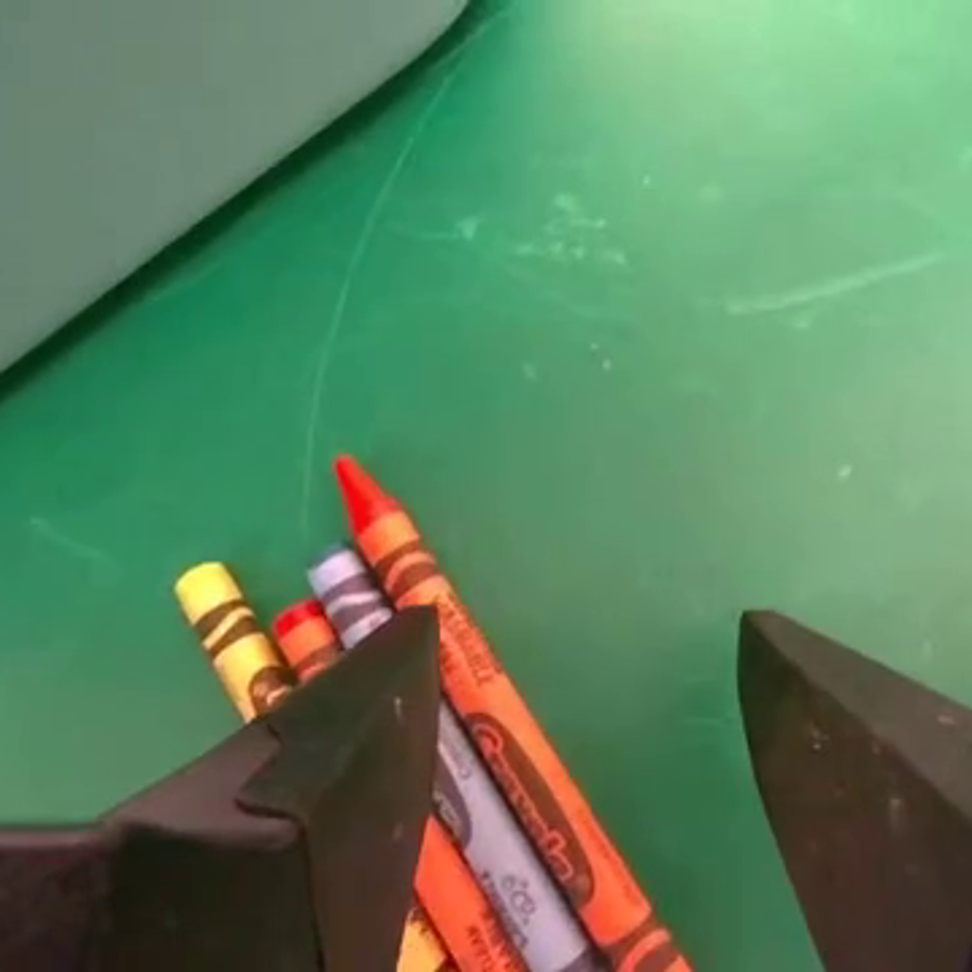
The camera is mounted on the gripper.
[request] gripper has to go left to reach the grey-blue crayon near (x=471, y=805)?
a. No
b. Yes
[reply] b.
